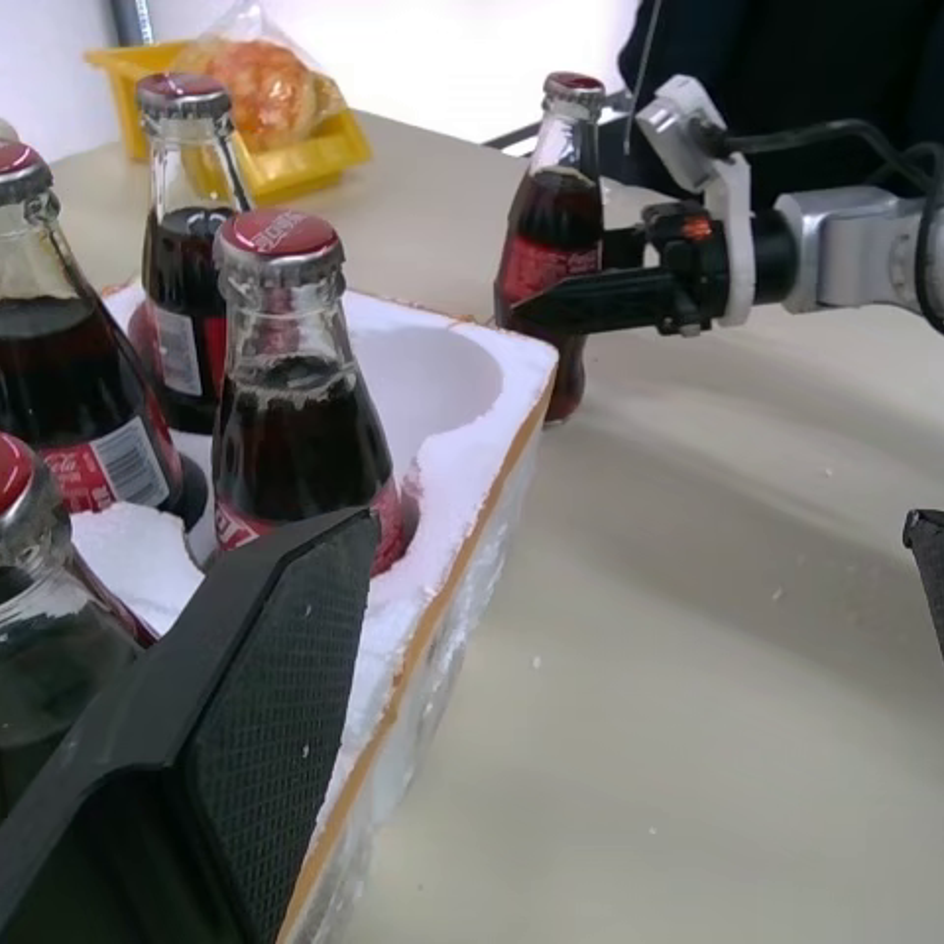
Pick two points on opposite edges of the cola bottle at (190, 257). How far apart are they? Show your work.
Physical size ≈ 12.4 cm
Opposite edges: (185, 429), (196, 75)
Apparent size = √((196 - 185)² + (429 - 75)²) = 354 px
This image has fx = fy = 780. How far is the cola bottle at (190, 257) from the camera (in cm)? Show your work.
Depth = focal length · physical size / apparent size = 780 · 12.4 / 354 = 27.3 cm
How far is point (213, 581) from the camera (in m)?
0.074
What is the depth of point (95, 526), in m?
0.221
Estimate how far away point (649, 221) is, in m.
0.387
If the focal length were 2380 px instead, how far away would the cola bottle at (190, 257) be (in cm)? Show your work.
Depth = focal length · physical size / apparent size = 2380 · 12.4 / 354 = 83.4 cm
